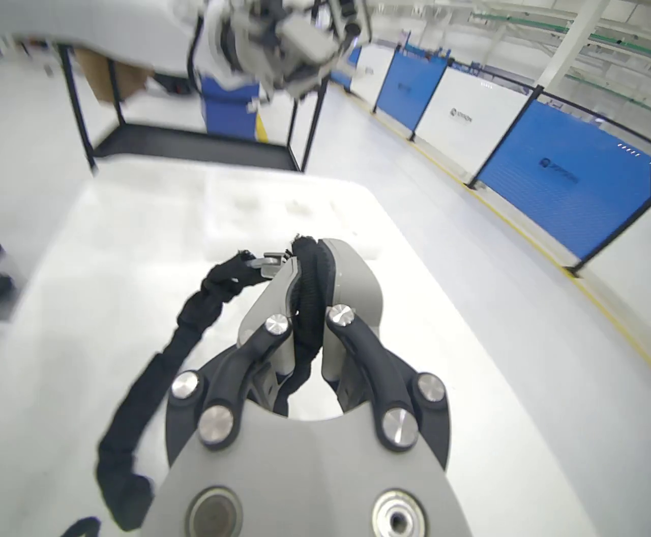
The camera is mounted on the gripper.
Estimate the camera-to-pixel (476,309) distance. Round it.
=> around 1.38 meters
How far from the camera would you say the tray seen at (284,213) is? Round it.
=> around 0.41 meters
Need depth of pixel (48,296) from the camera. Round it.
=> around 0.26 meters
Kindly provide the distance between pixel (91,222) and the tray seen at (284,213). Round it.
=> around 0.28 meters
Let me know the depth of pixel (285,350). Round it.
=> around 0.09 meters
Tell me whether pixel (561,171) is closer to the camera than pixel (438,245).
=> no
